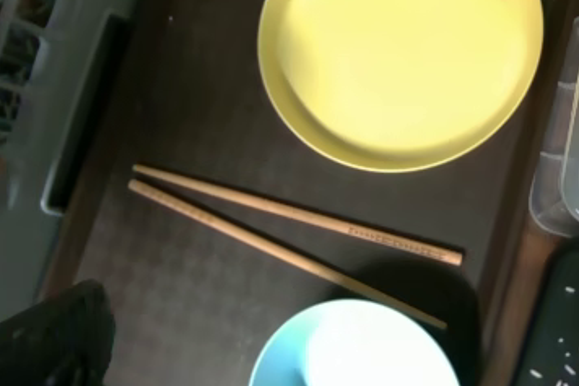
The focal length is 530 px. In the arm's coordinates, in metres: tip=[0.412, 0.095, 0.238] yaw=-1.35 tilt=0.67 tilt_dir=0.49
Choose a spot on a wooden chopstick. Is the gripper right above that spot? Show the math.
Wooden chopstick: pixel (430, 251)
Where the gripper would land: (449, 274)
Error right in the picture ~ -0.011 m
Error up in the picture ~ 0.013 m
Picture right, in the arm's axes = (cos(yaw), sin(yaw)) = (cos(-1.35), sin(-1.35)) = (0.219, -0.976)
Picture up, in the arm's axes = (-sin(yaw), cos(yaw)) = (0.976, 0.219)
Move = error right * picture right + error up * picture up = -0.011 * (0.219, -0.976) + 0.013 * (0.976, 0.219) = (0.010, 0.014) m
Goal = tip + move = (0.412, 0.095) + (0.010, 0.014) = (0.422, 0.109) m
Length of the move = sqrt(0.010**2 + 0.014**2) = 0.017 m
Lined up (within 0.02 m)? 0.017 < 0.02, so yes
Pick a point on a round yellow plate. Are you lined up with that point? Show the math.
Round yellow plate: pixel (400, 25)
Where the gripper would land: (449, 274)
Error right in the picture ~ -0.028 m
Error up in the picture ~ 0.164 m
Picture right, in the arm's axes = (cos(yaw), sin(yaw)) = (cos(-1.35), sin(-1.35)) = (0.219, -0.976)
Picture up, in the arm's axes = (-sin(yaw), cos(yaw)) = (0.976, 0.219)
Move = error right * picture right + error up * picture up = -0.028 * (0.219, -0.976) + 0.164 * (0.976, 0.219) = (0.154, 0.063) m
Goal = tip + move = (0.412, 0.095) + (0.154, 0.063) = (0.566, 0.158) m
Length of the move = sqrt(0.154**2 + 0.063**2) = 0.166 m
Lined up (within 0.02 m)? 0.166 >= 0.02, so no
